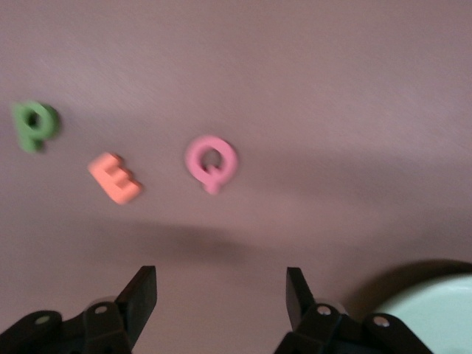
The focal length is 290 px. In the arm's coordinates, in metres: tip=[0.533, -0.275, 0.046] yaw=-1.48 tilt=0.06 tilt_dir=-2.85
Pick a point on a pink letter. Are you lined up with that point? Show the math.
Pink letter: at (212, 176)
Where the gripper would land: (224, 250)
Error right in the image ≈ -0.007 m
Error up in the image ≈ 0.059 m
Image right, in the arm's axes = (cos(yaw), sin(yaw)) = (cos(-1.48), sin(-1.48)) = (0.091, -0.996)
Image up, in the arm's axes = (-sin(yaw), cos(yaw)) = (0.996, 0.091)
Move = error right × image right + error up × image up = -0.007 × (0.091, -0.996) + 0.059 × (0.996, 0.091) = (0.058, 0.012) m
Target = tip + move = (0.533, -0.275) + (0.058, 0.012) = (0.591, -0.263) m
Distance to move = √(0.058² + 0.012²) = 0.059 m
Lined up (within 0.02 m)? 0.059 ≥ 0.02, so no
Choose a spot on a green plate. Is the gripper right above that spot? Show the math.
Green plate: at (435, 307)
Where the gripper would land: (224, 250)
Error right in the image ≈ 0.164 m
Error up in the image ≈ -0.049 m
Image right, in the arm's axes = (cos(yaw), sin(yaw)) = (cos(-1.48), sin(-1.48)) = (0.091, -0.996)
Image up, in the arm's axes = (-sin(yaw), cos(yaw)) = (0.996, 0.091)
Move = error right × image right + error up × image up = 0.164 × (0.091, -0.996) + (-0.049) × (0.996, 0.091) = (-0.034, -0.168) m
Target = tip + move = (0.533, -0.275) + (-0.034, -0.168) = (0.499, -0.443) m
Distance to move = √((-0.034)² + (-0.168)²) = 0.171 m
Lined up (within 0.02 m)? 0.171 ≥ 0.02, so no
